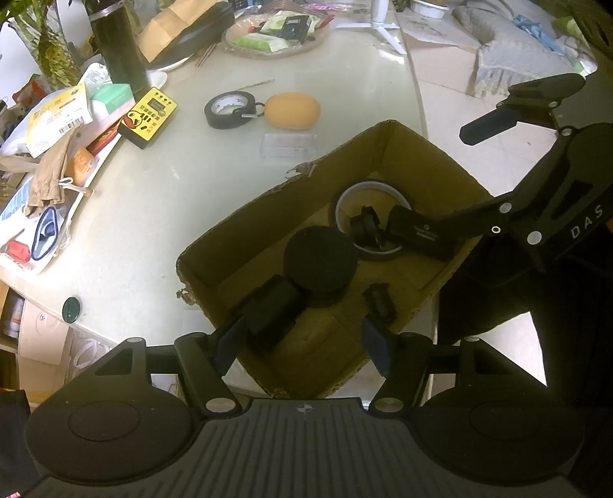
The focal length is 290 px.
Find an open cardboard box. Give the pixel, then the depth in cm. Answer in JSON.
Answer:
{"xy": [418, 153], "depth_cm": 24.3}

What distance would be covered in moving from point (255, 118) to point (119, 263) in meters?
0.255

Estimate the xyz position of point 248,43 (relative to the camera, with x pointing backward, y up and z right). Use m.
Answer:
(-0.423, 0.402, -0.105)

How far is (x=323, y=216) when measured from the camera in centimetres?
27.6

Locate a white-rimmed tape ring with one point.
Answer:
[345,199]

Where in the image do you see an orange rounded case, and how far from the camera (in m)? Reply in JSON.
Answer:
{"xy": [293, 110], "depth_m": 0.311}

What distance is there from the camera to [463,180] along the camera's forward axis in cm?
21.4

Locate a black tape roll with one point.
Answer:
(230,109)

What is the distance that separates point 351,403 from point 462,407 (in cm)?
2.8

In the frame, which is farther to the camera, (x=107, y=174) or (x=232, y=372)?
(x=107, y=174)

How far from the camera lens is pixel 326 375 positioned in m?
0.215

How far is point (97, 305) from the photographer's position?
0.245 metres

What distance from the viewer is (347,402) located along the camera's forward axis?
61 mm

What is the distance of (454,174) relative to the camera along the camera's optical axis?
22.0cm

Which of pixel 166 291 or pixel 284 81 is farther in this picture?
pixel 284 81

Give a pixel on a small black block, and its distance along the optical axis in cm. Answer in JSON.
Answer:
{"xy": [379, 301], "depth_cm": 23.1}

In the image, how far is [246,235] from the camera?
22.4cm

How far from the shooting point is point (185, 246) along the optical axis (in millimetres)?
274

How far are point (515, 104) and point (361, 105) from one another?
263mm

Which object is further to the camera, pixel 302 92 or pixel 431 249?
pixel 302 92

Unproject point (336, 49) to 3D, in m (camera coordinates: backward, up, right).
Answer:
(-0.460, 0.414, 0.065)

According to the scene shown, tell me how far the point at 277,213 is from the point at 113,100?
0.360 metres
